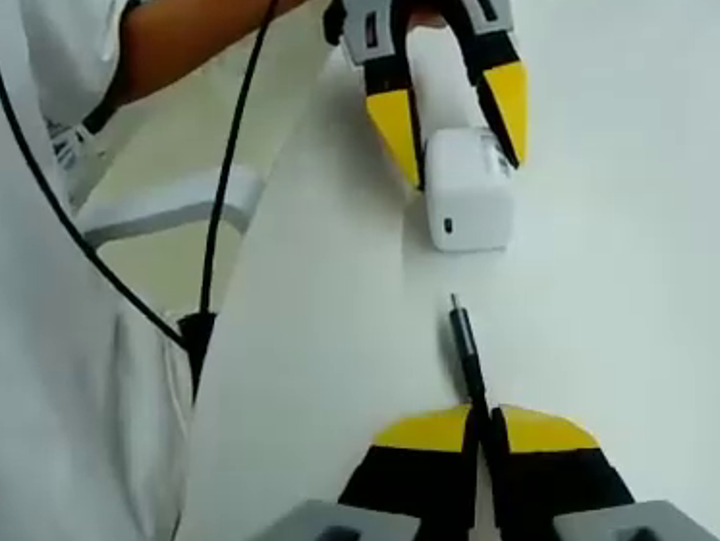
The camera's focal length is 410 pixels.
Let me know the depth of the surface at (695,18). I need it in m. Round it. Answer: About 0.40 m
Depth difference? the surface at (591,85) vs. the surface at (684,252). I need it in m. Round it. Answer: About 0.12 m
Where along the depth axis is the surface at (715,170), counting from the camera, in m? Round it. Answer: About 0.17 m
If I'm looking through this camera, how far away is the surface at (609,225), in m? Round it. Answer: About 0.17 m
